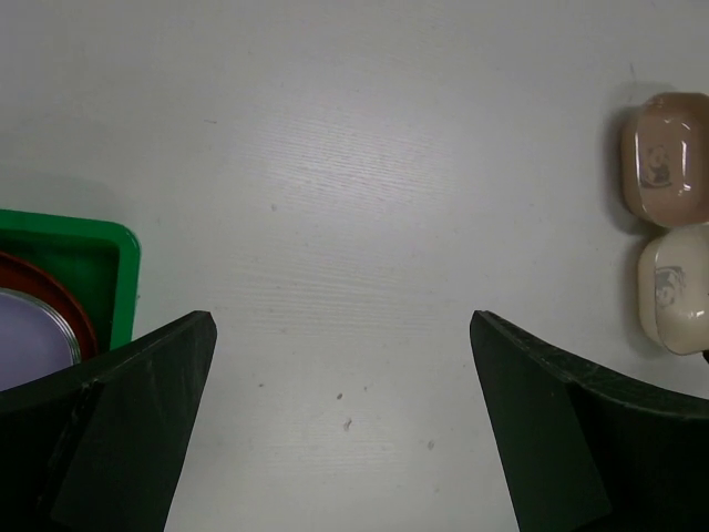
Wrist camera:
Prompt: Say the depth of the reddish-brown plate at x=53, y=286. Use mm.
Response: 288 mm

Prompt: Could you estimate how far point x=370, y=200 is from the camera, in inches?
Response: 15.2 in

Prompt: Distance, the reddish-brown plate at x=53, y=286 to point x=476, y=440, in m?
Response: 0.389 m

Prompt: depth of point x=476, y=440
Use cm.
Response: 43.3 cm

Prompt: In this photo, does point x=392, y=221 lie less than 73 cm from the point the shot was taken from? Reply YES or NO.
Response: YES

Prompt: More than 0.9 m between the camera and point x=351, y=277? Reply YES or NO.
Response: NO

